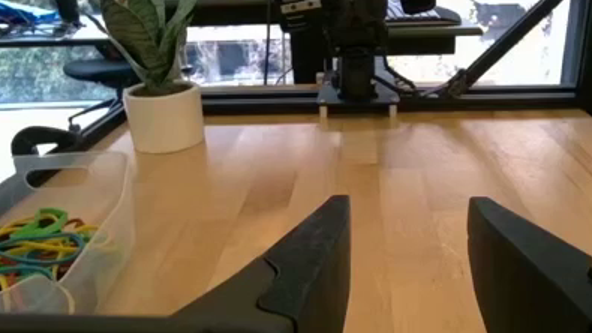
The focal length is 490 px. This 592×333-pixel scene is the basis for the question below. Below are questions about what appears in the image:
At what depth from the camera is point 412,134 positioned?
2.138ft

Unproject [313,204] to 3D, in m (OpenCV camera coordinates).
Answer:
(0.019, 0.038, 0.491)

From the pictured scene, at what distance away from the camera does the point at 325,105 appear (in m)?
0.73

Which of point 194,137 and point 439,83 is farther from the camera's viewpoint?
point 439,83

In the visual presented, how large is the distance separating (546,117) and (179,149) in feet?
1.71

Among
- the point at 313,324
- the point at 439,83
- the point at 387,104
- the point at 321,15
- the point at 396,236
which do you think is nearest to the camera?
the point at 313,324

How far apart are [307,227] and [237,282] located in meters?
0.02

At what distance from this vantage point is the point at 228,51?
6.245ft

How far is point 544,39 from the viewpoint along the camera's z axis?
753 millimetres

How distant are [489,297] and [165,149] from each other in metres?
0.59

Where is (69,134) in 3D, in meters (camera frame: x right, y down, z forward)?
(-0.286, -0.042, 0.651)

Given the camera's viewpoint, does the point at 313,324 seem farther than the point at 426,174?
No

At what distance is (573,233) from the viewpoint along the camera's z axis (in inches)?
16.08

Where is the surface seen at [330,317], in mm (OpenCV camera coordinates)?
(6, 24, 81)

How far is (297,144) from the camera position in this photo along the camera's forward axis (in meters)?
0.64

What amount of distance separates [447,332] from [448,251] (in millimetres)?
93

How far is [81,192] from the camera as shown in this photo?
0.55 meters

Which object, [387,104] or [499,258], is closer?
[499,258]

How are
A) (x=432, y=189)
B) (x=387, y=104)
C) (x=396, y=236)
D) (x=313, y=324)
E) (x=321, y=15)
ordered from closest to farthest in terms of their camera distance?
(x=313, y=324) → (x=396, y=236) → (x=432, y=189) → (x=321, y=15) → (x=387, y=104)

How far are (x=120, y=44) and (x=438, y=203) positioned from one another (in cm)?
42.2

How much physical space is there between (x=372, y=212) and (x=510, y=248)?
0.40 meters

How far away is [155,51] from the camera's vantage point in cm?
61.6

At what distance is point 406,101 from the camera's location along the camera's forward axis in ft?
2.43
